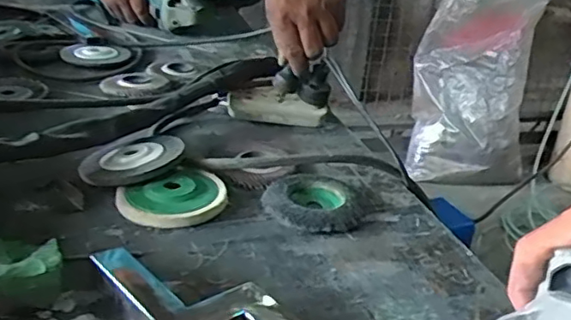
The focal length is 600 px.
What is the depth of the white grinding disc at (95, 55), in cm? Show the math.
Opposite edges: (59, 53), (132, 56)
True span: about 10.5 cm
Span in the image = sqrt((132 - 59)^2 + (56 - 53)^2) = 73 px
Depth = focal length * true span / span in the image = 600 * 10.5 / 73 = 86.3 cm
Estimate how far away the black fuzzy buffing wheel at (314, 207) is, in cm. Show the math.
Opposite edges: (264, 191), (365, 215)
True span: about 9.7 cm
Span in the image = sqrt((365 - 264)^2 + (215 - 191)^2) = 104 px
Depth = focal length * true span / span in the image = 600 * 9.7 / 104 = 56.0 cm
